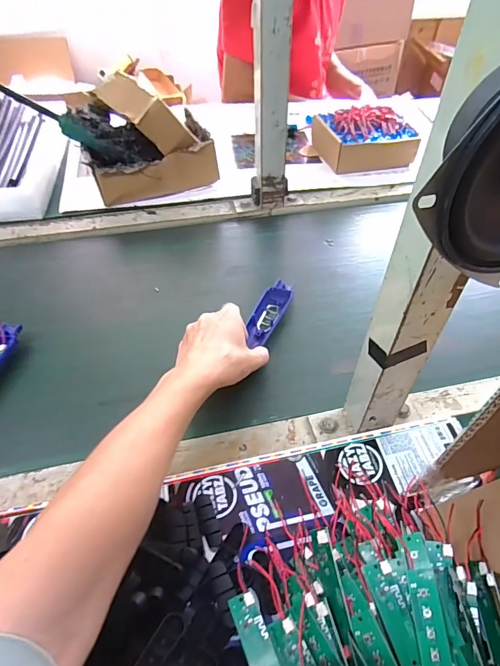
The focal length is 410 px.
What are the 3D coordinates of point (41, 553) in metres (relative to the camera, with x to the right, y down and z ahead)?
(-0.107, 0.114, 0.202)

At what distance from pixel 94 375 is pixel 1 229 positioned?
36.1cm

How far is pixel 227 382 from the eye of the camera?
1.306 ft

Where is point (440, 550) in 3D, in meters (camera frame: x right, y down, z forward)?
(0.147, 0.168, 0.289)

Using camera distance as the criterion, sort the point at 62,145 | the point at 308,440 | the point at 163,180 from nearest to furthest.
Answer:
the point at 308,440
the point at 163,180
the point at 62,145

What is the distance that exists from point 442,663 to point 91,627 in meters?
0.226

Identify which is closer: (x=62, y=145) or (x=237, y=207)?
(x=237, y=207)

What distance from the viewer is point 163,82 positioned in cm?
210.5

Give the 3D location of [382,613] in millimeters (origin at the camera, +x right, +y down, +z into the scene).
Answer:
(95, 202, 266)

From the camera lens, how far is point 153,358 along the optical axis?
506 millimetres

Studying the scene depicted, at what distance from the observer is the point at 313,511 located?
356mm

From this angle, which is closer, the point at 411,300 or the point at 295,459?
the point at 411,300

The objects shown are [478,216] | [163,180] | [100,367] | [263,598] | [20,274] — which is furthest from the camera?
[163,180]

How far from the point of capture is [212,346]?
0.407 m

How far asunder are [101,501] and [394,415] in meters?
0.284

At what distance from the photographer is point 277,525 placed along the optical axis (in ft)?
1.138

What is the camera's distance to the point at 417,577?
274 mm

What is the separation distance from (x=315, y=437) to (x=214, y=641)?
0.208m

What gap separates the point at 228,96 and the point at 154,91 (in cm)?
111.5

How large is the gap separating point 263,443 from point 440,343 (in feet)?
1.076

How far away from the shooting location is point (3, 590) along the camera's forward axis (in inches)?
7.34

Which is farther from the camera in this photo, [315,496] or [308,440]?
[308,440]

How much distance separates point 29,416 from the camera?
0.453 meters
